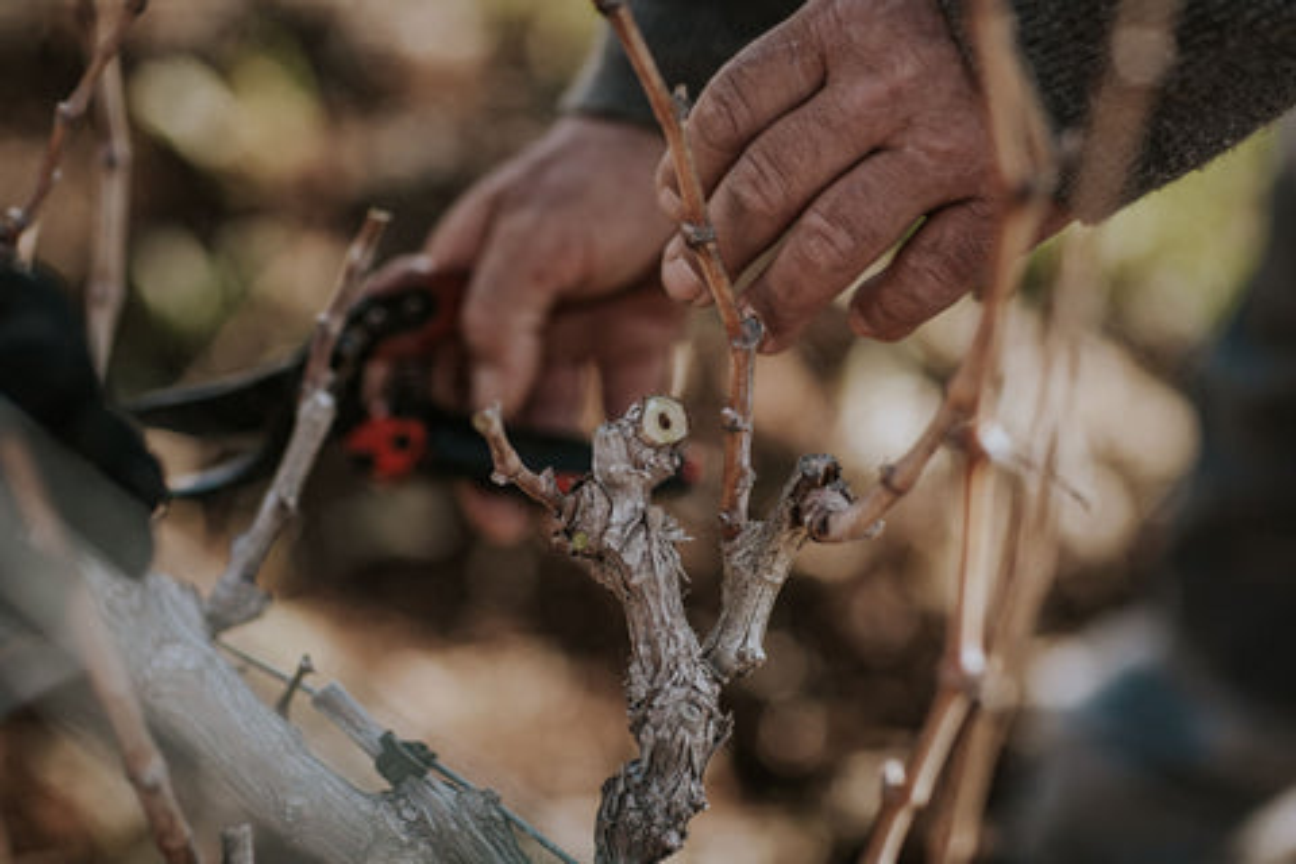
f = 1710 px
direct distance the pruning shears at pixel (355,422)–the thin twig at pixel (298,449): 11.7 centimetres
foreground pick, pixel (225,735) vs the thin twig at pixel (298,449): pixel (225,735)
distance pixel (225,735) to pixel (125,468): 6.7 centimetres
3D distance between pixel (1251,722) and pixel (1189,76): 42.2 centimetres
the pruning shears at pixel (355,422) z-depth: 59.7 centimetres
measured depth of pixel (1251,722): 74.4 centimetres
camera-to-pixel (1189,76) distance: 40.4 centimetres
camera range to pixel (125,468): 40.2 centimetres
